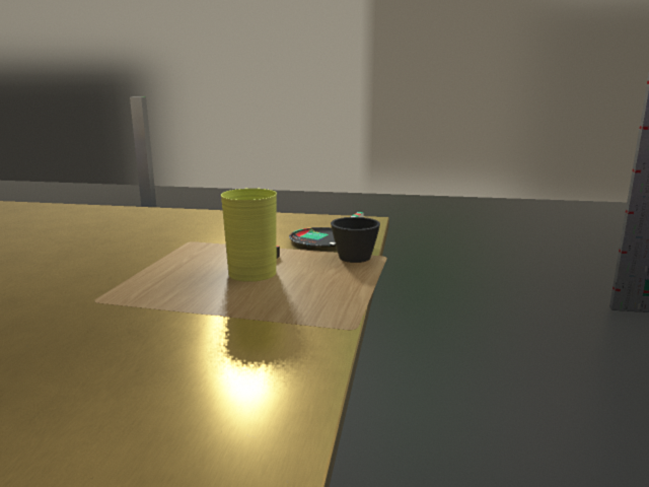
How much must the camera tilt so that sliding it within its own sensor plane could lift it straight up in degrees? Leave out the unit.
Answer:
18
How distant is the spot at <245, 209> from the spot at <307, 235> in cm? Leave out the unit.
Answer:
31.5
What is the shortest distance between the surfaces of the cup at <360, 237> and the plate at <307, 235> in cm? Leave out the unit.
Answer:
3.1
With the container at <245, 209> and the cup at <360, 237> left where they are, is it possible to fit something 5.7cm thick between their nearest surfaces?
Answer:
Yes.
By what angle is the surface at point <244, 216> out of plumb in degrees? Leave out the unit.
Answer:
2
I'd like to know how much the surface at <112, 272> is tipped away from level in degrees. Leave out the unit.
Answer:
0
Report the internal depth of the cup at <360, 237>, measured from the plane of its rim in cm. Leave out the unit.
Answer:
6.3
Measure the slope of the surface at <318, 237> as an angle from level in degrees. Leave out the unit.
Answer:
0
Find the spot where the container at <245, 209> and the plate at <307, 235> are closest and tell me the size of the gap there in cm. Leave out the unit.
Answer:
12.2
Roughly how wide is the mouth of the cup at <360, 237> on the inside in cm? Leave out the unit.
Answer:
8.6
